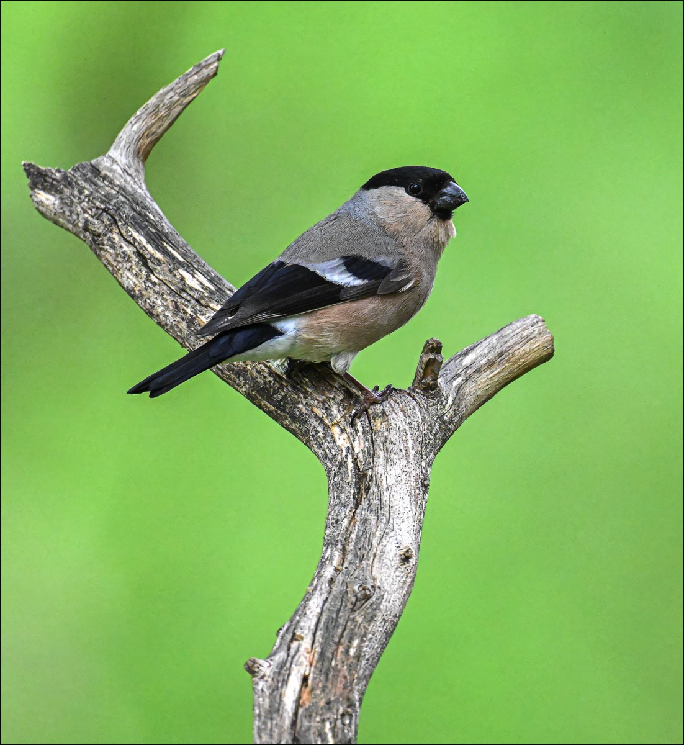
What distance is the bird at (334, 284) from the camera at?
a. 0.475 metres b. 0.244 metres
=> a
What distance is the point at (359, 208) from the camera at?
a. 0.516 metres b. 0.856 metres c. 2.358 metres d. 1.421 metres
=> a
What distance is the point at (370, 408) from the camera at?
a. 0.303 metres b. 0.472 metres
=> b
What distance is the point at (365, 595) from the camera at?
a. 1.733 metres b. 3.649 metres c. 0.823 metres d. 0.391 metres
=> d
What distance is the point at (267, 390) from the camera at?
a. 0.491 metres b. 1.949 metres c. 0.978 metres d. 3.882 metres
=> a
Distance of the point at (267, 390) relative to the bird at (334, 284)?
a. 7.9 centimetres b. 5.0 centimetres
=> b
